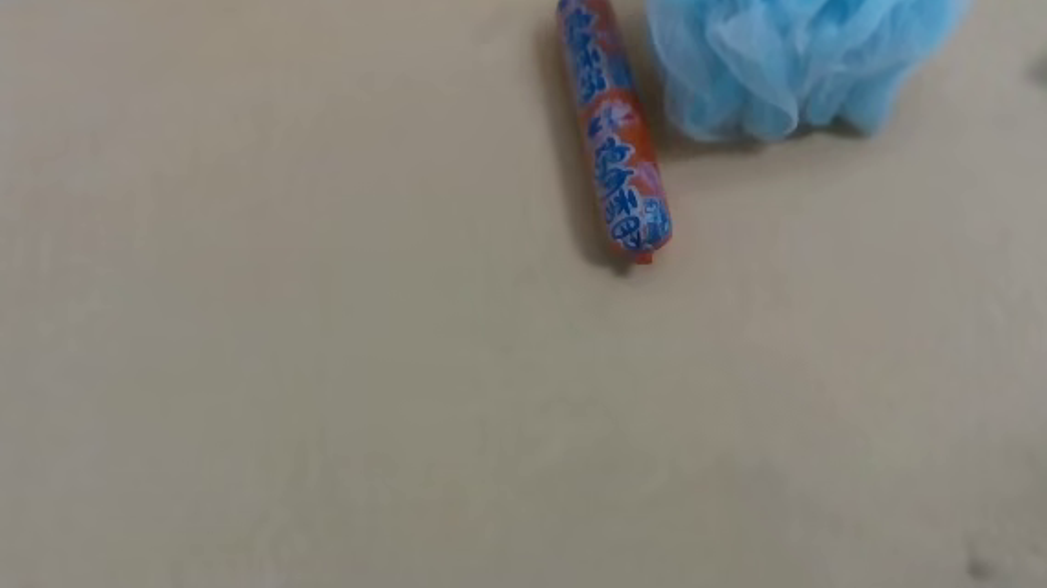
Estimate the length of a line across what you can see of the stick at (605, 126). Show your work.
True size ≈ 2.6 cm
Endpoints: (583, 132), (644, 116)
Size in pixels = √((644 - 583)² + (132 - 116)²) = 63 px
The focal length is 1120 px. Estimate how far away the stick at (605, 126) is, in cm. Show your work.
Depth = focal length × true size / size in pixels = 1120 × 2.6 / 63 = 46.2 cm
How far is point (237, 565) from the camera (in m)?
0.412
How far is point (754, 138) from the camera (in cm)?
50.3
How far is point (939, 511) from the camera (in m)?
0.397
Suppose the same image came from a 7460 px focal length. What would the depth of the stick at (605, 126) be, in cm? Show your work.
Depth = focal length × true size / size in pixels = 7460 × 2.6 / 63 = 307.9 cm
